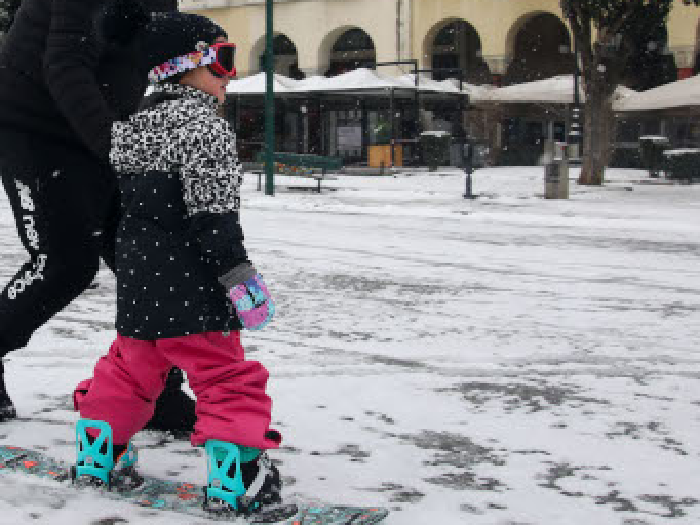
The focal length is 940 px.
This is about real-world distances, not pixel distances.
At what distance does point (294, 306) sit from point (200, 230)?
3.37 m

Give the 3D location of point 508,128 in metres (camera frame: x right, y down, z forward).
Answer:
(5.02, -4.43, 31.43)

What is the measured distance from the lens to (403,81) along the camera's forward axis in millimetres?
24037

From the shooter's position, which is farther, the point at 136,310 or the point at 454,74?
the point at 454,74

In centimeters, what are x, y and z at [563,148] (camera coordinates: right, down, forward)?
(355, -198, 1662)

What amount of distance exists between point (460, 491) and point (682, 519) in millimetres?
537

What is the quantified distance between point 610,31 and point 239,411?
17339mm

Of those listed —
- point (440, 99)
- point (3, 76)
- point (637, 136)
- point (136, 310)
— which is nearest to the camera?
point (136, 310)

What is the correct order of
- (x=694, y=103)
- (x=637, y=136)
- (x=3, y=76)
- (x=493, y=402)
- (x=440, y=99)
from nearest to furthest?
1. (x=3, y=76)
2. (x=493, y=402)
3. (x=694, y=103)
4. (x=440, y=99)
5. (x=637, y=136)

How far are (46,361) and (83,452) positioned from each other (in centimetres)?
157

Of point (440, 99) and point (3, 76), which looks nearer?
point (3, 76)

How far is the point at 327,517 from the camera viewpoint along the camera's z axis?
2361 mm

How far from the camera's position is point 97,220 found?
2.86m

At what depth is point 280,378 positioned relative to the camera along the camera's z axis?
3.87 m

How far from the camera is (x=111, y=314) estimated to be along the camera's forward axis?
198 inches

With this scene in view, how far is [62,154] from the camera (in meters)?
2.79

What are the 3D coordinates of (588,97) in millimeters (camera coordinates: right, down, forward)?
(4581, -3281, 19138)

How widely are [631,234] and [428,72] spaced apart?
18.1m

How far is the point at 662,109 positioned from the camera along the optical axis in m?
21.7

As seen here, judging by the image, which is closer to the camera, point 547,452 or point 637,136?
point 547,452

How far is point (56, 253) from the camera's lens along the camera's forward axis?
9.23 feet

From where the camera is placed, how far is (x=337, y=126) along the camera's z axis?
91.4ft

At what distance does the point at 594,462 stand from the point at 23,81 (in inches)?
82.1
